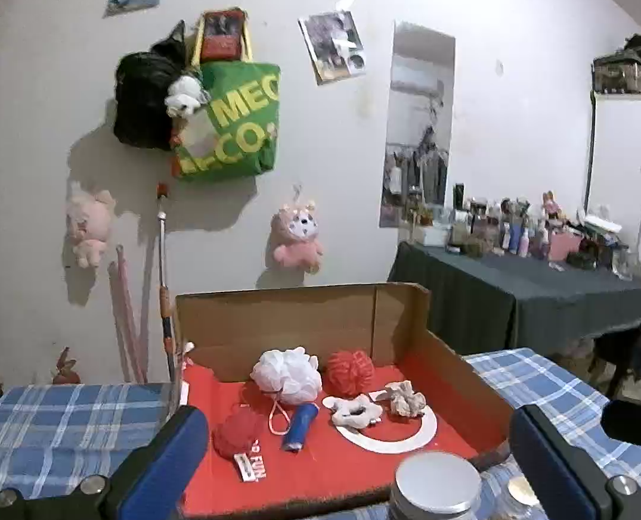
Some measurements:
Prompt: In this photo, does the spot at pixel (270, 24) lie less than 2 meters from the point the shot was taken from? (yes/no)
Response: Yes

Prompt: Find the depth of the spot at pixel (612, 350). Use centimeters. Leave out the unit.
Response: 135.9

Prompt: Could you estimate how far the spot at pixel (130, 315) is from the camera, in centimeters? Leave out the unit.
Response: 121.7

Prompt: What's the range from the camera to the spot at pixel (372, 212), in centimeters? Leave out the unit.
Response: 141.7

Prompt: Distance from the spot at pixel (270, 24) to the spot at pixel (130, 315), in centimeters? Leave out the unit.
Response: 117.4

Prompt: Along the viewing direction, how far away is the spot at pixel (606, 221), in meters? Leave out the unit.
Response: 1.491

